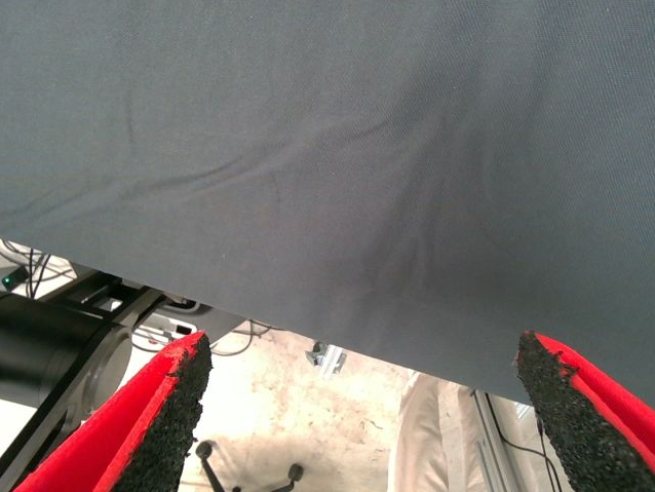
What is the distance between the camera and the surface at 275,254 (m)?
0.22 metres or so.
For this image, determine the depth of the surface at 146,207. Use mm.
214 millimetres or so.
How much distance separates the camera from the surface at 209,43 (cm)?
17 centimetres or so.
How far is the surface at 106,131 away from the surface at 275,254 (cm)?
My estimate is 10 centimetres.
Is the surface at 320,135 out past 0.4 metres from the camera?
nope
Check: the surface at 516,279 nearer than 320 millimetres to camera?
yep
